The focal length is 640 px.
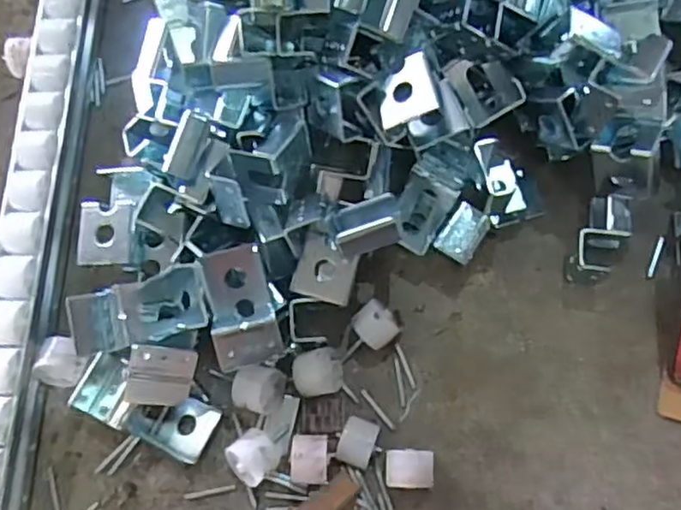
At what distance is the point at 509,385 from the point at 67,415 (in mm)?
348

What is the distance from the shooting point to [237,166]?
48.0cm

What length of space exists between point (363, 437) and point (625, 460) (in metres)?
0.20

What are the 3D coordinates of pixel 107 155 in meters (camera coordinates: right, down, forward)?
(-0.210, -0.090, 0.597)

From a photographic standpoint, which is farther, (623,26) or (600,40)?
(623,26)

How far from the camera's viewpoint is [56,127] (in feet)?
1.78

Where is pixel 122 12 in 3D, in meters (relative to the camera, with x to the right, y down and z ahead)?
(-0.208, -0.233, 0.632)

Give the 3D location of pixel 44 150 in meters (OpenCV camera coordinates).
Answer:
(-0.239, -0.085, 0.537)

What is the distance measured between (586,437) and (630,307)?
112 millimetres

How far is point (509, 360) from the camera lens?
0.51m

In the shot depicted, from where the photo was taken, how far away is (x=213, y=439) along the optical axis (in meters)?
0.50

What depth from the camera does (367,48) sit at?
498 mm

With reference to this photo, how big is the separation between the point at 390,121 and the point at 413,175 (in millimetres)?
86

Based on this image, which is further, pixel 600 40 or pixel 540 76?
pixel 540 76

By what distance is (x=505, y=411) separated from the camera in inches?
19.56

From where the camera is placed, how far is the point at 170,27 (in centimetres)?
52.2

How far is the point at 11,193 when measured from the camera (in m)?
0.53

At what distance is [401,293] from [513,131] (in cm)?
17.2

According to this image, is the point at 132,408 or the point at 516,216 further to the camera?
the point at 516,216

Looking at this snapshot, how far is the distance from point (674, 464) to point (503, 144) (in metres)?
0.29

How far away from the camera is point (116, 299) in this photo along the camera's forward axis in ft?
1.55
